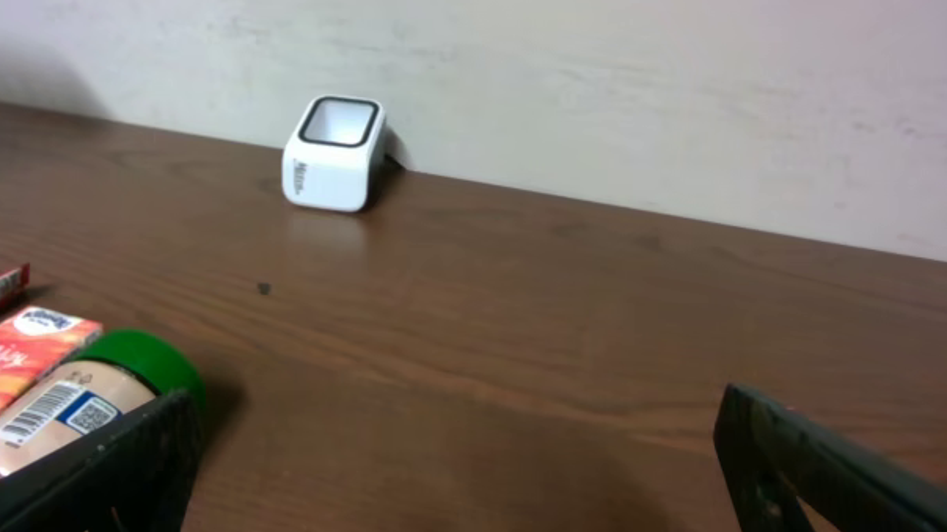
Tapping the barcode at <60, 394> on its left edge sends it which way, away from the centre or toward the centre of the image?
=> toward the centre
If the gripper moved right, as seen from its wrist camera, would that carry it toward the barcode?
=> no
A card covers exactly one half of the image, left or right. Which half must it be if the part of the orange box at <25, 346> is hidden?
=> left
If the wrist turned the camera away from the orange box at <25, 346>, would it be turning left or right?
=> right
